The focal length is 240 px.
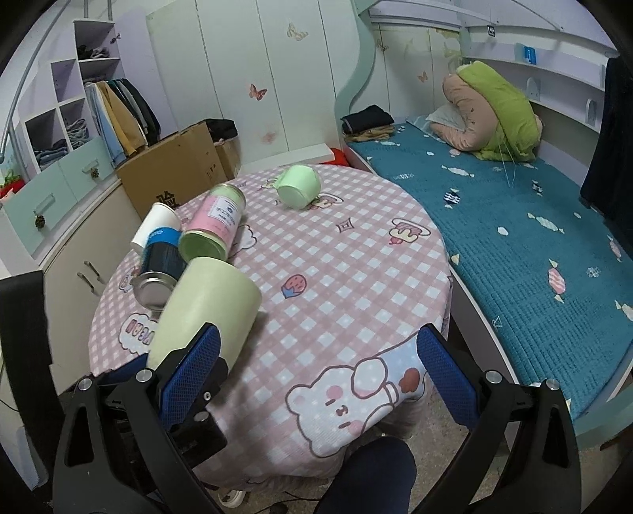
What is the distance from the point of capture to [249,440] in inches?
5.65

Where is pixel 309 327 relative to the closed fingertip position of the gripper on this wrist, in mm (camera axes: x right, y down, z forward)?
(-7, 28, 87)

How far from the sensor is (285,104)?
142.9cm

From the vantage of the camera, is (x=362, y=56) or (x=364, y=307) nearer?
(x=364, y=307)

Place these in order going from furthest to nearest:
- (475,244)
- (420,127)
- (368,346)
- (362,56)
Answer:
(420,127)
(362,56)
(475,244)
(368,346)

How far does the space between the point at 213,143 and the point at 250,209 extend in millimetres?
1162

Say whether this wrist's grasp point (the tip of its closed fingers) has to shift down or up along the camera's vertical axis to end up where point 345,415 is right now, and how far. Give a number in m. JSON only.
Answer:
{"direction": "down", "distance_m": 0.079}

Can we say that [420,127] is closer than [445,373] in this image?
No

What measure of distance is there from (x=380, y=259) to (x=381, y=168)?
944mm

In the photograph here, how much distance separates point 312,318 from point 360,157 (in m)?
1.254

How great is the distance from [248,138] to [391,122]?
3.211 feet

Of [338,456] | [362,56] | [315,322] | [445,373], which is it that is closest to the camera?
[445,373]

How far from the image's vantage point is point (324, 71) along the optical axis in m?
1.303

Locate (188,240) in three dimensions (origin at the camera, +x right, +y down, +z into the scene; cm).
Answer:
(-15.4, -2.0, 26.8)

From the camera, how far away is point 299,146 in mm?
1650

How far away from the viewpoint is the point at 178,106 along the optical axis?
4.125ft

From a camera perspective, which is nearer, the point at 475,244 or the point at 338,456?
the point at 338,456

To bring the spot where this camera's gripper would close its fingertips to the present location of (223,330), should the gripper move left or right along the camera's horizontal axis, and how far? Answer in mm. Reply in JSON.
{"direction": "left", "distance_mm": 72}

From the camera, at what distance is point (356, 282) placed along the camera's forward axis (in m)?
0.244

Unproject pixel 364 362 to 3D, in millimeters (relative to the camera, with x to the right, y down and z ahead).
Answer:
(39, 84, 179)

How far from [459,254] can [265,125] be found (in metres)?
1.492

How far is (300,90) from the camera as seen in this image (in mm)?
1380

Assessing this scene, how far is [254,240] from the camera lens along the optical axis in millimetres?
336

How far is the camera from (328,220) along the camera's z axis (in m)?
0.335

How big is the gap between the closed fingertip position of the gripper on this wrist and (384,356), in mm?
86

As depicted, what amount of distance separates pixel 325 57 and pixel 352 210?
5.103 feet

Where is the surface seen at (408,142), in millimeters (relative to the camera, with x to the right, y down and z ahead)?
(562, -697, 1295)
